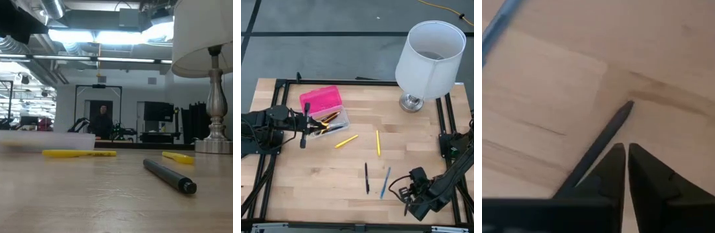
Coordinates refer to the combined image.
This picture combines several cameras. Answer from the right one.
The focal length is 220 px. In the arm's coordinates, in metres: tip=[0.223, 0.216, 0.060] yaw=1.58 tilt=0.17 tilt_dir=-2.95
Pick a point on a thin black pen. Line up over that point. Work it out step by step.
Thin black pen: at (605, 134)
Spot straight below the gripper: (621, 121)
Offset right in the picture ≈ -0.012 m
Offset up in the picture ≈ -0.011 m
Picture right, in the arm's axes = (cos(yaw), sin(yaw)) = (cos(1.58), sin(1.58)) = (-0.009, 1.000)
Picture up, in the arm's axes = (-sin(yaw), cos(yaw)) = (-1.000, -0.009)
Move = offset right × picture right + offset up × picture up = -0.012 × (-0.009, 1.000) + (-0.011) × (-1.000, -0.009) = (0.011, -0.012) m
Goal = tip + move = (0.223, 0.216) + (0.011, -0.012) = (0.234, 0.204) m
Distance to move = √(0.011² + (-0.012)²) = 0.016 m
Already lined up (within 0.02 m)? 0.016 < 0.02, so yes
